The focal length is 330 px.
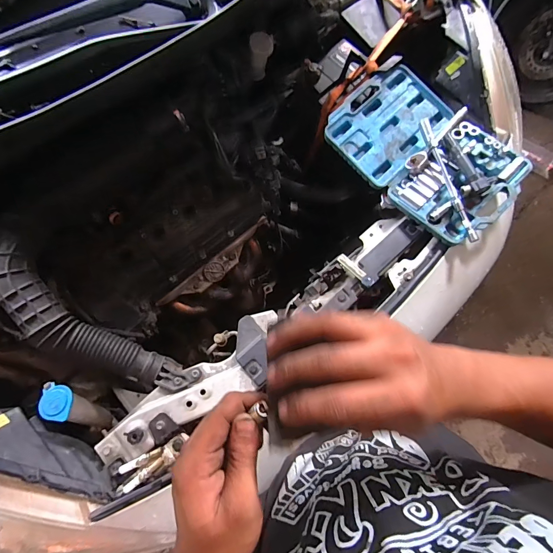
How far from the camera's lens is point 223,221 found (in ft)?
2.444

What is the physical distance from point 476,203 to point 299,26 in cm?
56.5

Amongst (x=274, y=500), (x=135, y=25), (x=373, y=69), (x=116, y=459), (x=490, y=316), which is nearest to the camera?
(x=274, y=500)

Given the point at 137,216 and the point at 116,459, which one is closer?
the point at 116,459

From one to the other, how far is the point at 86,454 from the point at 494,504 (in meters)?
0.609

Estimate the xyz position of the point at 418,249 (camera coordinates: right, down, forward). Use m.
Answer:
(0.284, -0.054, 0.656)

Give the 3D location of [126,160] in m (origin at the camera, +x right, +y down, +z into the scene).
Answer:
(-0.295, -0.230, 0.671)

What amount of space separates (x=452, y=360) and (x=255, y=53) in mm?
750

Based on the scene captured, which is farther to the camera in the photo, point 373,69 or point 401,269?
point 373,69

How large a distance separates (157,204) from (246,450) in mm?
591

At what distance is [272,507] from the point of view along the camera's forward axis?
0.373 meters

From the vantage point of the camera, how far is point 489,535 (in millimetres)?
223

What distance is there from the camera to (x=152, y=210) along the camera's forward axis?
706 mm

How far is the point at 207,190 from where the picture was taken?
73.1 centimetres

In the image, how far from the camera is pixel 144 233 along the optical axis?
70.4 centimetres

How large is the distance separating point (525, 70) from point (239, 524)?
7.362 feet

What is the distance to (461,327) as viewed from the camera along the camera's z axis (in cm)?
140.8

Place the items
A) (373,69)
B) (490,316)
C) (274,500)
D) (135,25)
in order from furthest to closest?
1. (490,316)
2. (373,69)
3. (135,25)
4. (274,500)

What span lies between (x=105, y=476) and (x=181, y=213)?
492 millimetres

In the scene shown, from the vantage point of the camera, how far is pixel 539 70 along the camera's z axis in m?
1.544

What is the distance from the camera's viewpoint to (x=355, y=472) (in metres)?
0.330

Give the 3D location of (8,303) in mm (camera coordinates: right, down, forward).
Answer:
(-440, 43, 567)
